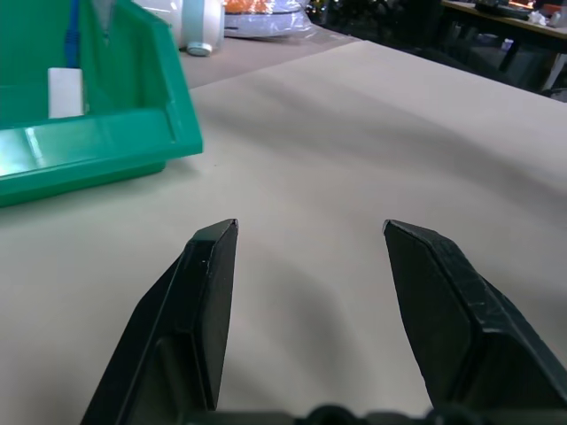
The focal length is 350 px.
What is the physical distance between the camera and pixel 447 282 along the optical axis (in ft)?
0.224

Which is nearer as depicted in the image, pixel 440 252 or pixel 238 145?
pixel 440 252

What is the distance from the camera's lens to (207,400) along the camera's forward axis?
0.223ft

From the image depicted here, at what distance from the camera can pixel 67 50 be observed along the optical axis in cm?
21.3

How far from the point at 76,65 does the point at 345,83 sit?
0.267 meters

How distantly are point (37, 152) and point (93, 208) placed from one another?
0.117ft

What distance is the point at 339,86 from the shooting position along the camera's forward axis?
37.4 centimetres

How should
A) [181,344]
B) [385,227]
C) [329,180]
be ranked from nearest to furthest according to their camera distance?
1. [181,344]
2. [385,227]
3. [329,180]

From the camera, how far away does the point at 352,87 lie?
14.86 inches

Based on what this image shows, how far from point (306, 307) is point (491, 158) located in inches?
9.30

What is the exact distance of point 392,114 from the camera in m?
0.332

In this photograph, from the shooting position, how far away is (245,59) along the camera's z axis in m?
0.396

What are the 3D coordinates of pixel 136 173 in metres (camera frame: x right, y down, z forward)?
(-0.084, -0.023, 0.199)

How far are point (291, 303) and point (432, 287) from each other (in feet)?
0.260

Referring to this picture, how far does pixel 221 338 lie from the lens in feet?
0.251

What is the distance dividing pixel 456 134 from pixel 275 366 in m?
0.287

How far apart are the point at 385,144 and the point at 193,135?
0.159 meters

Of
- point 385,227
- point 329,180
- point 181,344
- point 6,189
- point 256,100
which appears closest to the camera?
point 181,344

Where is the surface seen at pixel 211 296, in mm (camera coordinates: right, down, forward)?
(-14, 16, 68)

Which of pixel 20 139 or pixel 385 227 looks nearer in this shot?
pixel 385 227

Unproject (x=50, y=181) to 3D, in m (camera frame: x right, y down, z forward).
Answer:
(-0.107, -0.015, 0.158)

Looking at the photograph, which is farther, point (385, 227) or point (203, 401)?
point (385, 227)

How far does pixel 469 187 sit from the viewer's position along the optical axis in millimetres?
243
